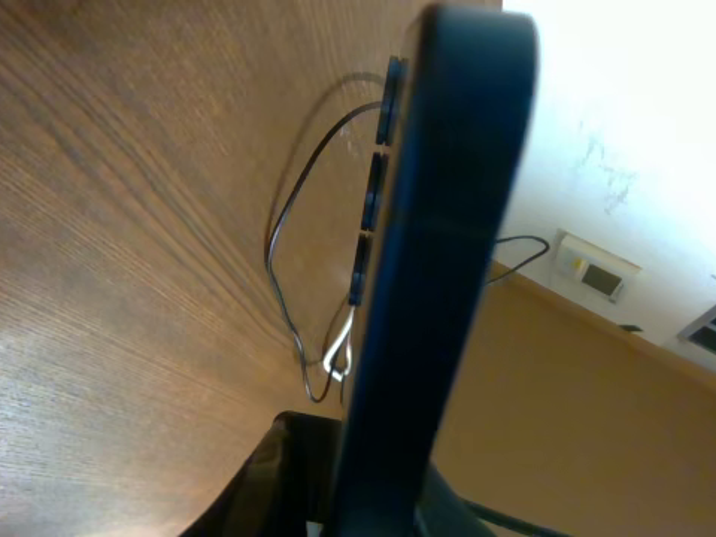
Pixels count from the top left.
What's the z-distance of the spot at pixel (73,242) from the camera?

253 mm from the camera.

Is it more than 25 mm from the camera to the spot at pixel (418,316)? Answer yes or no.

yes

Check whether the spot at pixel (542,445) lies at a greater depth than the spot at pixel (0,509). Answer yes or no.

yes

